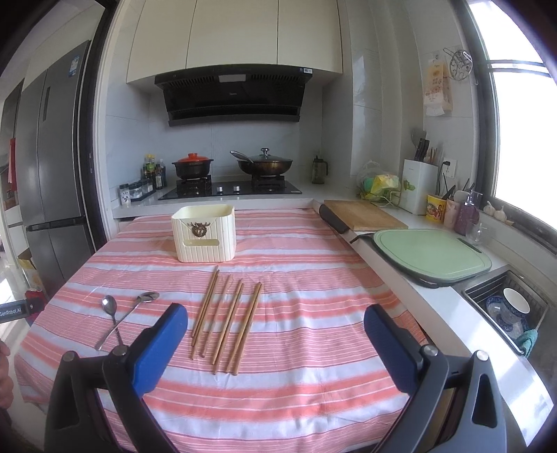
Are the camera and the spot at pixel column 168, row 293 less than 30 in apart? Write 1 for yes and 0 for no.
1

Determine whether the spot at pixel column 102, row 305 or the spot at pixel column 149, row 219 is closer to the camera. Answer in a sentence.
The spot at pixel column 102, row 305 is nearer the lens.

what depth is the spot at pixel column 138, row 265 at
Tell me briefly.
Depth: 20.1 in.

